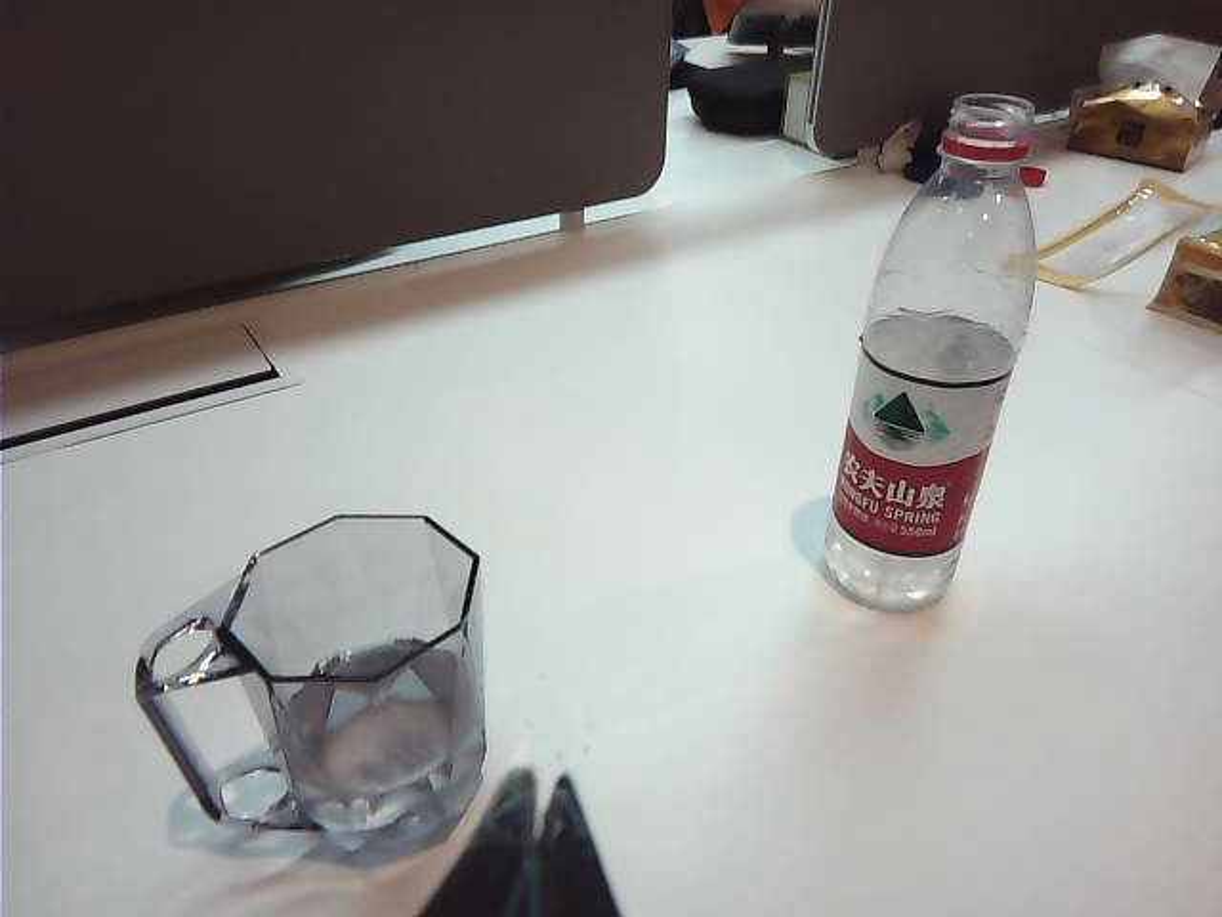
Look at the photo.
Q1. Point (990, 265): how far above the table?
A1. 176mm

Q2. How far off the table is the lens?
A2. 304mm

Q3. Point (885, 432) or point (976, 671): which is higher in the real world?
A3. point (885, 432)

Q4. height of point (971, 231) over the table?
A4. 187mm

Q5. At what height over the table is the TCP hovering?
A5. 218mm

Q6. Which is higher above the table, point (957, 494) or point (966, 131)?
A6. point (966, 131)

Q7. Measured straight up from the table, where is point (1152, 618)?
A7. 0mm

